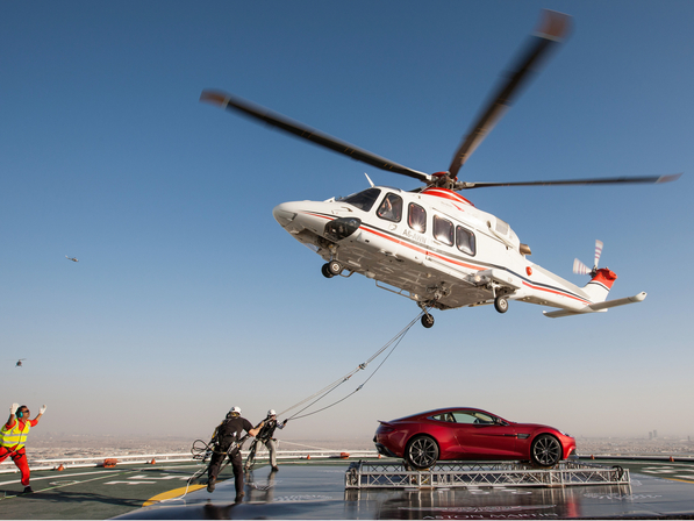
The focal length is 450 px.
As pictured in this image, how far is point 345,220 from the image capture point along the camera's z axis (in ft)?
37.6

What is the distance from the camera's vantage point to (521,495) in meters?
8.88

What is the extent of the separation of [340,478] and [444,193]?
874 centimetres

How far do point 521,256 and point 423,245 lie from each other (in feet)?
16.2

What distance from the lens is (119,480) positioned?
39.7 ft

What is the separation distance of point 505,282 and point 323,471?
816 cm

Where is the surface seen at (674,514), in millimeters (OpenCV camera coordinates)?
(4375, 3393, 6247)

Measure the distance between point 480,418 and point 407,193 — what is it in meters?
6.09

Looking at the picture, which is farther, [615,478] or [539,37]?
[615,478]

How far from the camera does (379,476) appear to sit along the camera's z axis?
9.58 meters

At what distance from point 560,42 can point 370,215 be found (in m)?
5.57

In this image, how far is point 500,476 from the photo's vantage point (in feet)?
32.1

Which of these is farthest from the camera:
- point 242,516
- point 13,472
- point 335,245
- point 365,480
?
point 13,472

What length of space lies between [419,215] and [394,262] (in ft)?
4.90

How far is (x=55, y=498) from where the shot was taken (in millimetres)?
9005

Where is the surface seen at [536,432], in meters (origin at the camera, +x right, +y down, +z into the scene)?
(4.17, 3.77, 10.18)

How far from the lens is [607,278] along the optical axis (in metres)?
18.8

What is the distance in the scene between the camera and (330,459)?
21910 millimetres

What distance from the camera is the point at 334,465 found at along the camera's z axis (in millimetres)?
17417

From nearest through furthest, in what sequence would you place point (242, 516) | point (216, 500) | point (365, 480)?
point (242, 516)
point (216, 500)
point (365, 480)

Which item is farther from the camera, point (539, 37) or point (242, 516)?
point (539, 37)

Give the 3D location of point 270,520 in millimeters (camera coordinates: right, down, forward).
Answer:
(-1069, 3611, 6289)

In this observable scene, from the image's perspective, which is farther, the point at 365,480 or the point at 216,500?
the point at 365,480
